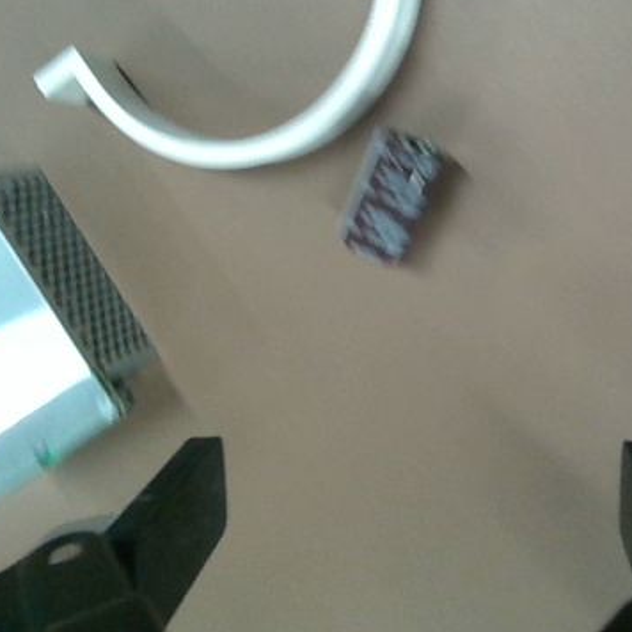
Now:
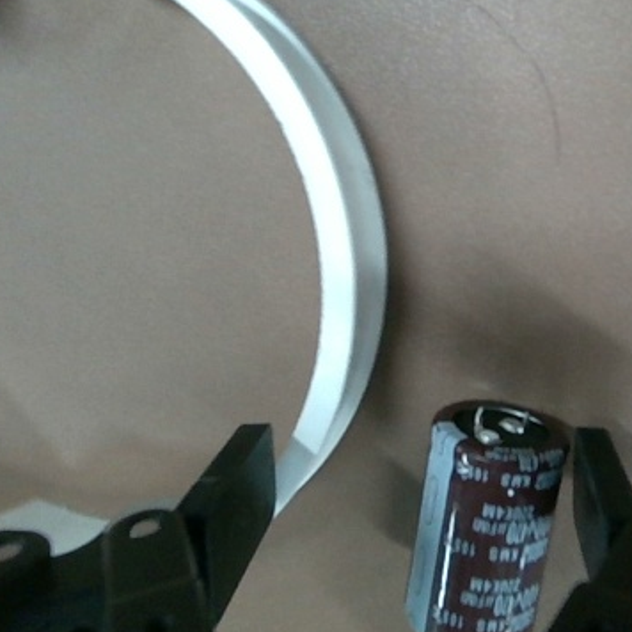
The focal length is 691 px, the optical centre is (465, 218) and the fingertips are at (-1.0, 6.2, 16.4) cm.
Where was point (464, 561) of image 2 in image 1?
[367, 196]
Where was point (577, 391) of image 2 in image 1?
[465, 139]
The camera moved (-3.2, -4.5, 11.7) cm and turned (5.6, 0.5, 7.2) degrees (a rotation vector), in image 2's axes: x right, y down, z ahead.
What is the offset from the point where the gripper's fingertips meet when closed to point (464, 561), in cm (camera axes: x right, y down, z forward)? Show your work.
Same point in image 1: (367, 196)
Lens distortion: small
Corrected for the turn = (367, 196) rotated by (-5.6, -0.5, -7.2) degrees = (363, 276)
Disparity in y = 276 - 561 = -285 px
Pixels from centre = 276 - 218 = 58 px
Depth = (focal length * move down - pixels from centre * move ahead) / disparity = (691 * (-4.5) - 58 * 11.7) / (-285) = (-3109.5 - 678.6) / (-285) = -3788.1 / (-285) = 13.3 cm
Right of the camera = (x - centre x) * depth / focal length = (464 - 465) * 13.3 / 691 = 0.0 cm
Down from the camera = (y - centre y) * depth / focal length = (561 - 218) * 13.3 / 691 = 6.6 cm
Offset = (right, down, depth) - fingertips = (0.0, 6.6, 13.3) - (-1.0, 6.2, 16.4) = (1.0, 0.4, -3.1) cm
Is that point where the fingertips would close? maybe
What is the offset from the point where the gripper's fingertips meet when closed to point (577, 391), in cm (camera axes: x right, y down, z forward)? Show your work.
Same point in image 1: (465, 139)
Lens distortion: small
Corrected for the turn = (465, 139) rotated by (-5.6, -0.5, -7.2) degrees = (453, 208)
Disparity in y = 208 - 391 = -183 px
Pixels from centre = 208 - 218 = -10 px
Depth = (focal length * move down - pixels from centre * move ahead) / disparity = (691 * (-4.5) - (-10) * 11.7) / (-183) = (-3109.5 - (-117)) / (-183) = -2992.5 / (-183) = 16.4 cm
Right of the camera = (x - centre x) * depth / focal length = (577 - 465) * 16.4 / 691 = 2.7 cm
Down from the camera = (y - centre y) * depth / focal length = (391 - 218) * 16.4 / 691 = 4.1 cm
Offset = (right, down, depth) - fingertips = (2.7, 4.1, 16.4) - (-1.0, 6.2, 16.4) = (3.7, -2.1, 0.0) cm
Is that point where the fingertips would close? no
